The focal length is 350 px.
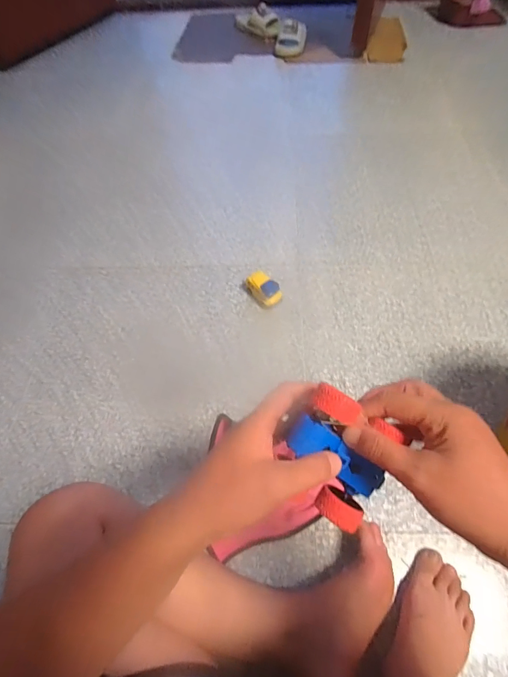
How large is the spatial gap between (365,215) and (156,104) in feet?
3.521

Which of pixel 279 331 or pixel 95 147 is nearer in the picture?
pixel 279 331

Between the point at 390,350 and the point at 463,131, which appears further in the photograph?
the point at 463,131

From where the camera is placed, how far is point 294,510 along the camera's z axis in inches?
23.71

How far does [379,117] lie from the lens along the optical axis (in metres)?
1.309

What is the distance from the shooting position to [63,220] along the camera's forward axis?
1.076 m

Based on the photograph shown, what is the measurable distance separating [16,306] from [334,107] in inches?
52.08

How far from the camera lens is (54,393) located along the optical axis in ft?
2.452

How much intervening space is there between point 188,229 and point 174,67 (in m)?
1.165

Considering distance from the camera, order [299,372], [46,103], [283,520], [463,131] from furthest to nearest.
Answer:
[46,103] → [463,131] → [299,372] → [283,520]

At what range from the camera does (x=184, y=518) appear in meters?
0.246

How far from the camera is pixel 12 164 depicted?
1.319 metres

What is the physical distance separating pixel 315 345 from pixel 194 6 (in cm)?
245.7

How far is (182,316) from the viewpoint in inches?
33.38

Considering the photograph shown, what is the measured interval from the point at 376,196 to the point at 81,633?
1156mm

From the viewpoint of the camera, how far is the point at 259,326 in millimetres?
823

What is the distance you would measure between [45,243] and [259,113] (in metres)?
0.928

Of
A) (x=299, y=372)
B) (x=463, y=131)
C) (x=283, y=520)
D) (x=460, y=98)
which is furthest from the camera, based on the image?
(x=460, y=98)

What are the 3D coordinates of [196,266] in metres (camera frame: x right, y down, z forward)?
(-0.152, -0.193, 0.933)

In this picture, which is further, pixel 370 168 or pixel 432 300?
pixel 370 168

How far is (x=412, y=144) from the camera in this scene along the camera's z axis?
3.966ft

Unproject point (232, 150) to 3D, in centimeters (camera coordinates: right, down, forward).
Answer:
(-7.6, -66.1, 123.0)

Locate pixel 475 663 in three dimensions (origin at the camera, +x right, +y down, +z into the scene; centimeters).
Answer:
(32.3, 47.5, 51.0)
